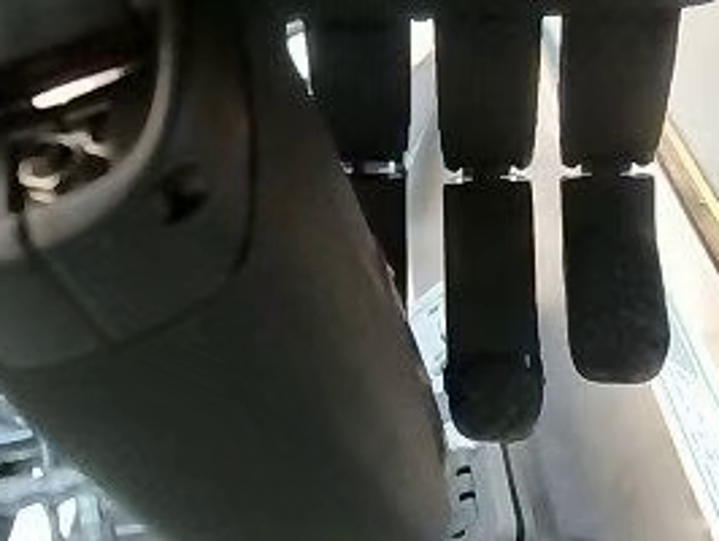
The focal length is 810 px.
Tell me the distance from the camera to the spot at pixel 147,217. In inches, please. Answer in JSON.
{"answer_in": 2.1}
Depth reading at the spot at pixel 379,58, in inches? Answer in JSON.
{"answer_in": 5.2}
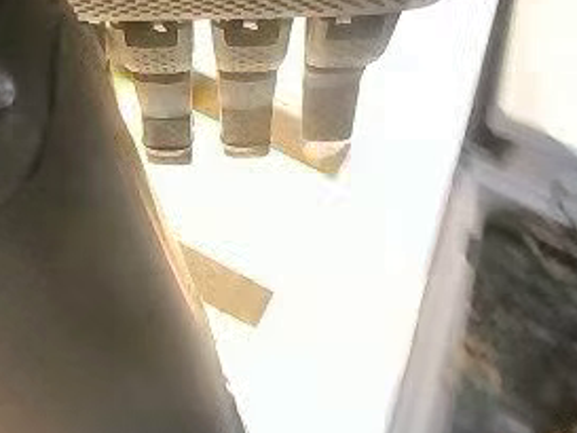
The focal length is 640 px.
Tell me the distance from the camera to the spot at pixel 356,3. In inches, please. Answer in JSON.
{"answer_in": 3.4}
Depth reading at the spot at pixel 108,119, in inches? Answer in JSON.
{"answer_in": 2.5}
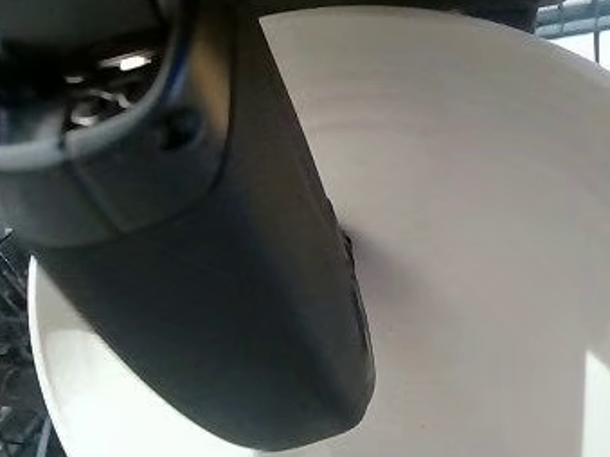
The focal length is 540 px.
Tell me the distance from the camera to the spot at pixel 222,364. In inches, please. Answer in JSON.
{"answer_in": 3.0}
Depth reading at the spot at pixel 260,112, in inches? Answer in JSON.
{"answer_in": 2.4}
